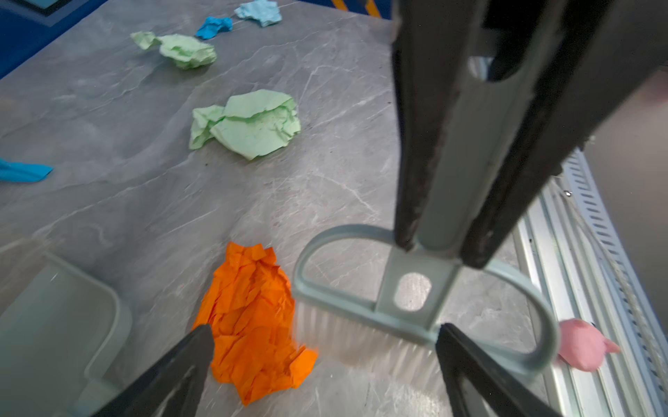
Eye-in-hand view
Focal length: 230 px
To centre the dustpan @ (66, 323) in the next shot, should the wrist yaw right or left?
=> left
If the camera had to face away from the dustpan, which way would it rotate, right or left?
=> right
